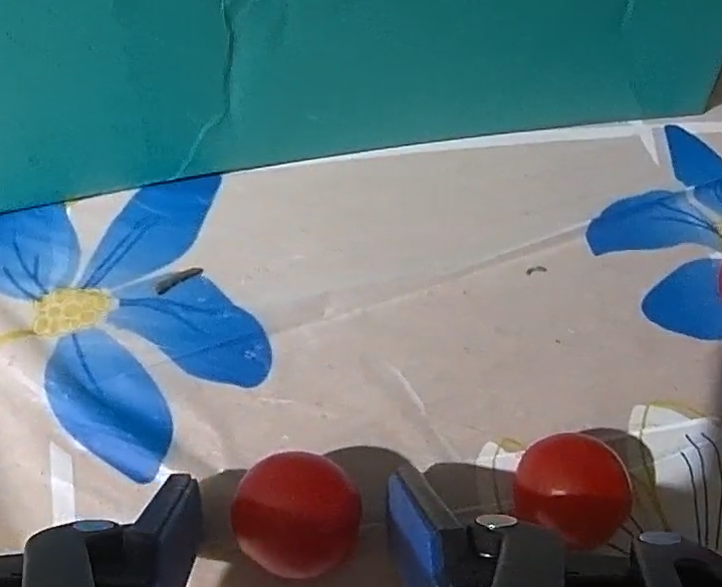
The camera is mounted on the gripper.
Operator: Please tell me the depth of the red cherry tomato at (295, 514) as seen from the camera. (Unit: cm) Round it.
Robot: 13 centimetres
Operator: I want to know how far the desk at (439, 301) is from the camera. (Unit: cm) Round it.
Robot: 20 centimetres
Operator: At what distance from the camera does the tablecloth at (107, 311) appear, in cm? Round it.
Robot: 20 centimetres
Operator: Do you think the teal box at (288, 20) or point (537, 124) is closer to the camera?
Robot: The teal box at (288, 20)
Operator: So how far is the tablecloth at (107, 311) from the teal box at (288, 20), in cm? Round it.
Robot: 9 centimetres
Operator: Tell me the distance from the viewpoint to point (422, 389). (Unit: cm) Round it.
Robot: 19 centimetres
Operator: Compared with point (507, 92), is point (85, 445) farther from the camera?
Robot: No
Operator: What's the distance from my viewpoint to point (205, 275), in cm? Round it.
Robot: 20 centimetres
